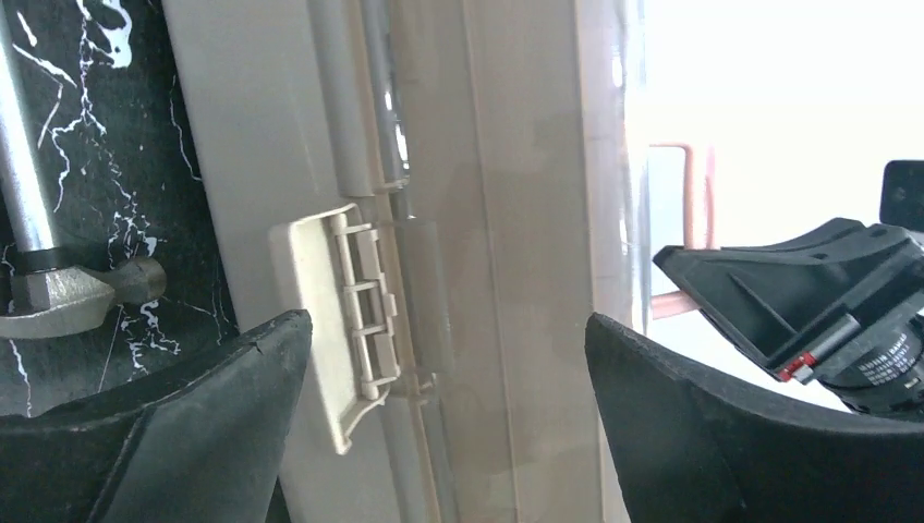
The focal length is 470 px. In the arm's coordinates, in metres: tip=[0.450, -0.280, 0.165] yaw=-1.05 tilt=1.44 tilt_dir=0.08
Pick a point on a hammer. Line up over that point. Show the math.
Hammer: at (65, 294)
Where the gripper would land: (102, 332)
Error right in the picture ~ -0.027 m
Error up in the picture ~ 0.011 m
Picture right, in the arm's axes = (cos(yaw), sin(yaw)) = (cos(-1.05), sin(-1.05)) = (0.498, -0.867)
Picture up, in the arm's axes = (-sin(yaw), cos(yaw)) = (0.867, 0.498)
Move = error right * picture right + error up * picture up = -0.027 * (0.498, -0.867) + 0.011 * (0.867, 0.498) = (-0.004, 0.029) m
New position = tip + move = (0.450, -0.280) + (-0.004, 0.029) = (0.446, -0.251) m
Distance to move = sqrt((-0.004)**2 + 0.029**2) = 0.029 m
Lined up already (within 0.02 m)? 0.029 >= 0.02, so no
